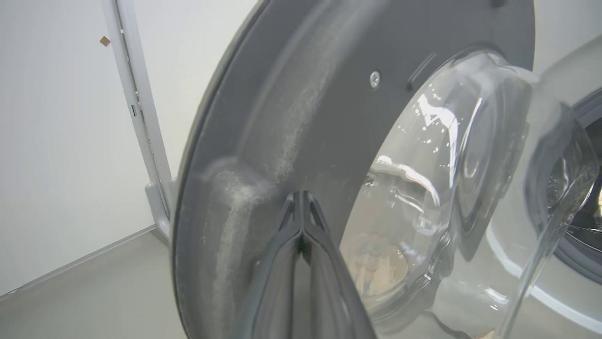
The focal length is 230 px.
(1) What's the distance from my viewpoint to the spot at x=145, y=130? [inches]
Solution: The camera is 20.5 in from the spot at x=145, y=130.
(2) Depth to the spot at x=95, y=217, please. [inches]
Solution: The depth is 20.3 in.
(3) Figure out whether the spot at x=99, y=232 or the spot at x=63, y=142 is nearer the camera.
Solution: Looks like the spot at x=63, y=142.
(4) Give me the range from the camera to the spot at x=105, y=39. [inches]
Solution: The camera is 17.2 in from the spot at x=105, y=39.
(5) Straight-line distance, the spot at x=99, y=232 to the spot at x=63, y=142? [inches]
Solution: They're about 8.6 in apart.
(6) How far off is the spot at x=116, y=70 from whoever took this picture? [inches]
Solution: It's about 18.2 in away.
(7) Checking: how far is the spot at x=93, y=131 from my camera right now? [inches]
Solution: 18.2 in from the camera.
